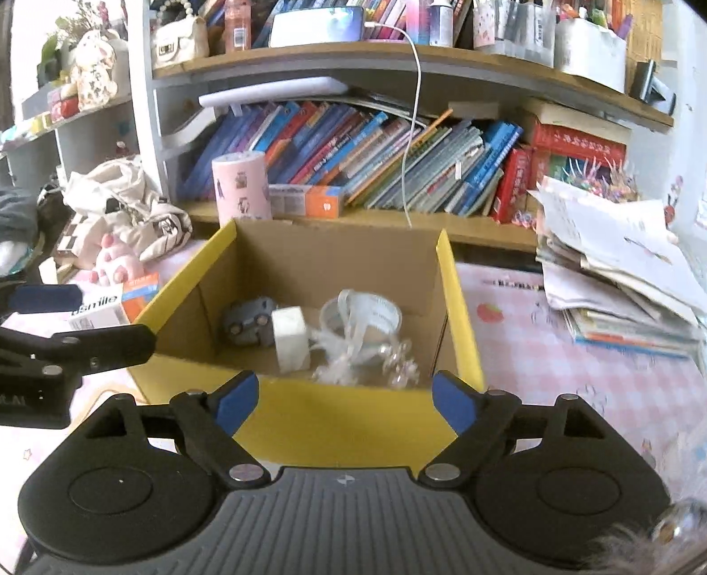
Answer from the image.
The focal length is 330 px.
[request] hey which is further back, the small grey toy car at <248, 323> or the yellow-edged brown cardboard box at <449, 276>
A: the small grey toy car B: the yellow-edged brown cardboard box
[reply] A
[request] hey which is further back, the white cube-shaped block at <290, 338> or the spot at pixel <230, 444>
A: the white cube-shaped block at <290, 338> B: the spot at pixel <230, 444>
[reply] A
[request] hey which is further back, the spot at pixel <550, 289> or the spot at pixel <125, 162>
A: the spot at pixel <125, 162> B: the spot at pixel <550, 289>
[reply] A
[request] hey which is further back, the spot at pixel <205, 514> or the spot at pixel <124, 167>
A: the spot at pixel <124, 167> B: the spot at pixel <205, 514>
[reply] A
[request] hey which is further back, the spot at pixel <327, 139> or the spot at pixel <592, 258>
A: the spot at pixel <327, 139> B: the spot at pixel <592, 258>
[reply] A
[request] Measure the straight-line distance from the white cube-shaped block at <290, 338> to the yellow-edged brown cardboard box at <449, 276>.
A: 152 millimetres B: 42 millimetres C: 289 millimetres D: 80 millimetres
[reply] A
